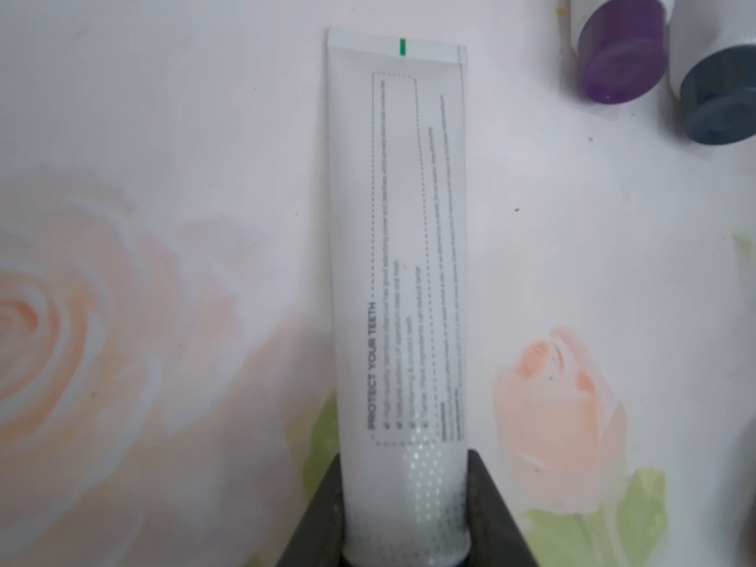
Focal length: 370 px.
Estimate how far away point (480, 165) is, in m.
0.12
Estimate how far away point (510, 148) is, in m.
0.13
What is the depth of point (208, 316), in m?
0.10
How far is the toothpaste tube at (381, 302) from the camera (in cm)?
9.7
